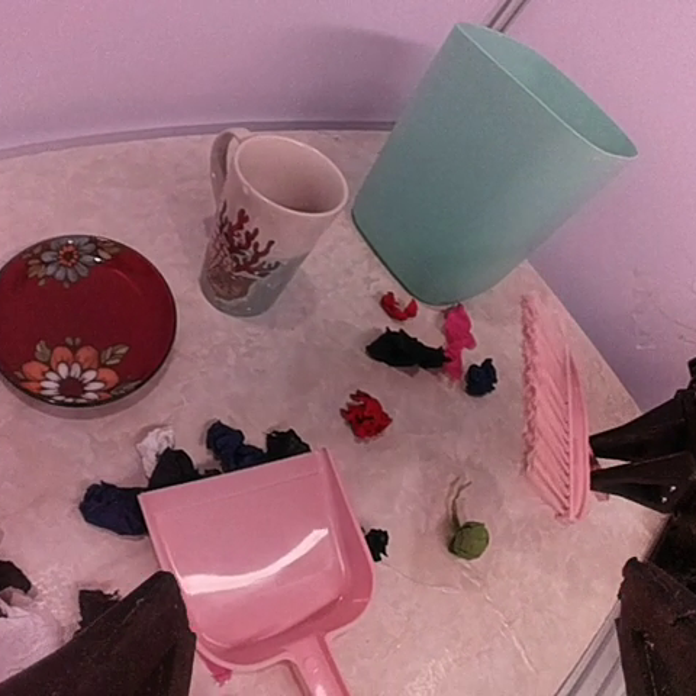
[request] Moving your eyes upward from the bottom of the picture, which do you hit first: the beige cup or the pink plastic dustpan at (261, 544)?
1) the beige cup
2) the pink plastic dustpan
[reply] 2
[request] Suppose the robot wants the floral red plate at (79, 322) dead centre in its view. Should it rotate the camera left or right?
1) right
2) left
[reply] 2
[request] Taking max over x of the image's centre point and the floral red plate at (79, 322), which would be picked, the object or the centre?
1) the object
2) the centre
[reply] 2
